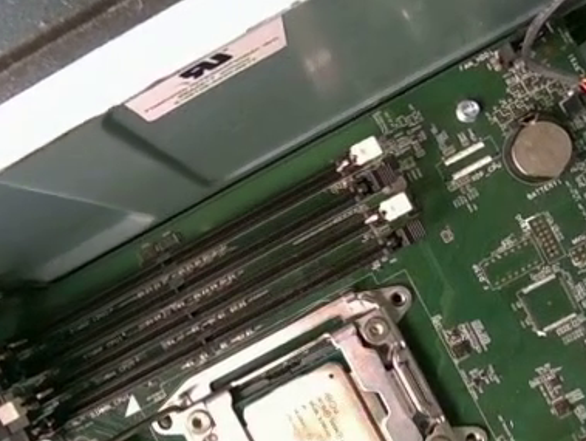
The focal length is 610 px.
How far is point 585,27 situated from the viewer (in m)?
0.231

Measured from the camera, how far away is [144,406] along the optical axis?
8.51 inches

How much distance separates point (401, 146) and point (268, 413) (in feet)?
0.340

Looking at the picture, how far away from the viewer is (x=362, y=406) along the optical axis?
205 millimetres

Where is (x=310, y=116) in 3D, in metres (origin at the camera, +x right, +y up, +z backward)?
(0.005, 0.032, -0.191)

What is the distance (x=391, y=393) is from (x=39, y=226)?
0.409 ft

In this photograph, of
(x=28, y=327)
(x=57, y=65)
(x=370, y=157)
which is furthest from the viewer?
(x=28, y=327)

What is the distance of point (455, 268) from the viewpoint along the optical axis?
0.702 ft

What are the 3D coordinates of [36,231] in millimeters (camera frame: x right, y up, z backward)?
(-72, -3, -169)

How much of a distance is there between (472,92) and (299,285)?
91mm

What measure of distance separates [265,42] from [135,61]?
1.75 inches

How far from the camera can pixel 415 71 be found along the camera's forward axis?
0.208 m

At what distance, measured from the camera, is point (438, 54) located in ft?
0.656

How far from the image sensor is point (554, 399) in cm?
21.1

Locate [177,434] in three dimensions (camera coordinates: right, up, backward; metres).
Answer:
(-0.042, -0.077, -0.215)

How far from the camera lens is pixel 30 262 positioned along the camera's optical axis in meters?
0.196

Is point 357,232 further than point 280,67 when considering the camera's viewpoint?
Yes

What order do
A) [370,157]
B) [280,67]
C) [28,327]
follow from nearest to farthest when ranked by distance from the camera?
[280,67], [370,157], [28,327]

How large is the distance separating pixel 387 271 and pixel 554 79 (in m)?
0.088

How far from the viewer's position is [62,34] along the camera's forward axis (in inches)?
2.77

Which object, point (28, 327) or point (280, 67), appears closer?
point (280, 67)

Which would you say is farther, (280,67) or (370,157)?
(370,157)

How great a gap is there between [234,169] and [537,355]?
123 mm
